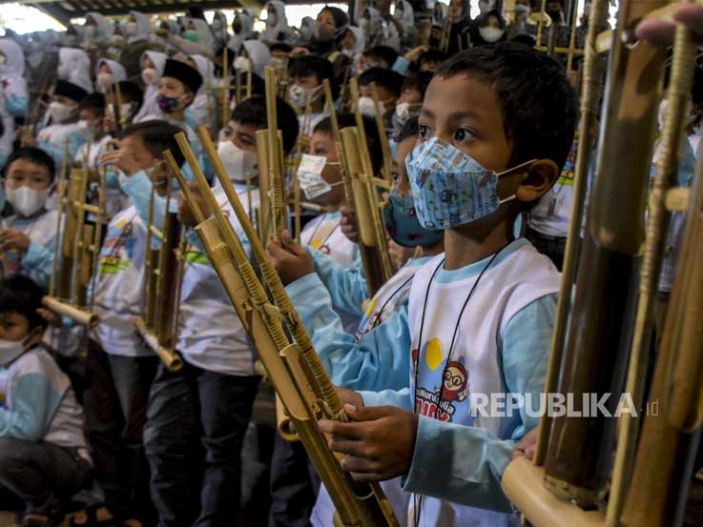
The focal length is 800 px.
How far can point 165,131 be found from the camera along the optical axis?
9.86ft

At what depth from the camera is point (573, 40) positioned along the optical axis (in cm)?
131

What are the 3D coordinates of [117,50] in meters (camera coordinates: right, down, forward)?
(-2.61, -2.39, 8.95)

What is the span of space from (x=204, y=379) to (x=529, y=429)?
1.76 metres

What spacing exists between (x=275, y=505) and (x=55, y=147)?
355cm

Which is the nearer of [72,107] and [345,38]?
[72,107]

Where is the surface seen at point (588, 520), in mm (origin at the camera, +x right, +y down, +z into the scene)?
(157, 171, 526)

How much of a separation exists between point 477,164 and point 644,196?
1.74ft

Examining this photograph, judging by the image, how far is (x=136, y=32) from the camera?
10.0 metres

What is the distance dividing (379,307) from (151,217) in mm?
1447

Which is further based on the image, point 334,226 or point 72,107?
point 72,107

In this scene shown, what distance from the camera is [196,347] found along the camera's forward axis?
2.55 m

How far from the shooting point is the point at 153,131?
3.00 meters

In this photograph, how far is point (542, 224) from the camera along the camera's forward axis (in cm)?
181

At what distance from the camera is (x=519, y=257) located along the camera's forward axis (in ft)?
3.54

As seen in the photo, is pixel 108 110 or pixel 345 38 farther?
pixel 345 38

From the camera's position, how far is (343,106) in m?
5.38

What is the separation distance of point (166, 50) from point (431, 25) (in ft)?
9.13

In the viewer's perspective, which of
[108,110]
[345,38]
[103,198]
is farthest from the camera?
[345,38]

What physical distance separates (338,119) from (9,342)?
1.46 meters

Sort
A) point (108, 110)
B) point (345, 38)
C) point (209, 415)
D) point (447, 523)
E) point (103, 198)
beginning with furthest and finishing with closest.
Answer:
point (345, 38), point (108, 110), point (103, 198), point (209, 415), point (447, 523)

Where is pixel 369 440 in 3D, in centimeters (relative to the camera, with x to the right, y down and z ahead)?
(2, 19, 87)

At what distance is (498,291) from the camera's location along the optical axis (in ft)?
3.44
